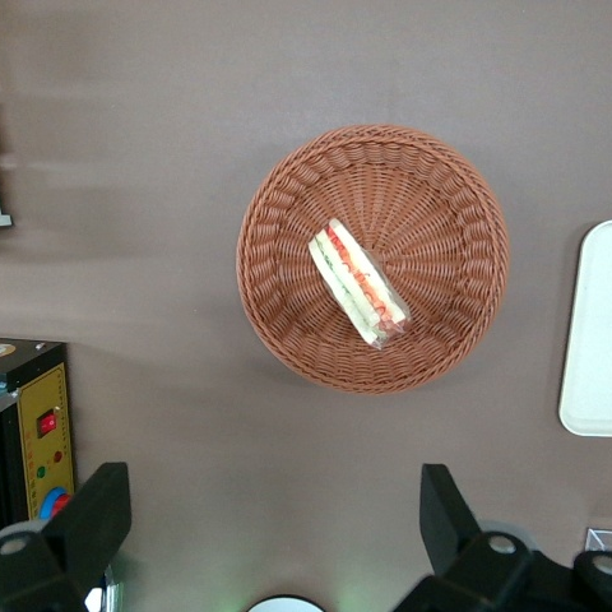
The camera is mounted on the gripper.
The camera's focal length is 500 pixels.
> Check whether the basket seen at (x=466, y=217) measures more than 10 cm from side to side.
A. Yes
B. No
A. Yes
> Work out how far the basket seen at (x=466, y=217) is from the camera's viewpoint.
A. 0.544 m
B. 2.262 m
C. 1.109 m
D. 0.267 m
A. 0.544 m
